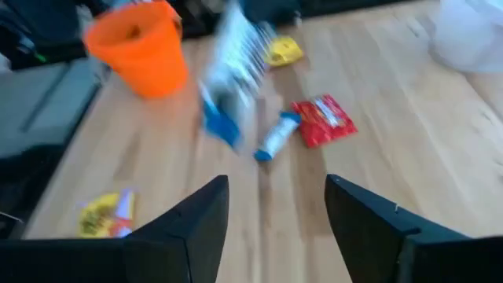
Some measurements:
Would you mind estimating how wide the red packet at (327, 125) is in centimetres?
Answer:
6.8 cm
